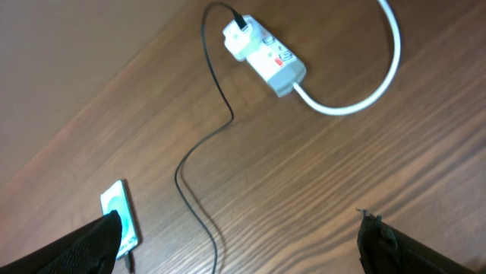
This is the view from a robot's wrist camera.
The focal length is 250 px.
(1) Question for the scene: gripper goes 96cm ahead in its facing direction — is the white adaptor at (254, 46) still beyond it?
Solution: No.
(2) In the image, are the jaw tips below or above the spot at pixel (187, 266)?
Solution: In the image, the jaw tips are above the spot at pixel (187, 266).
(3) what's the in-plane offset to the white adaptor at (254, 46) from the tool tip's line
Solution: Centering the claw on the white adaptor at (254, 46) means moving it 2.1cm right and 3.4cm up.
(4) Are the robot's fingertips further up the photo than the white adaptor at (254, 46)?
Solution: No.
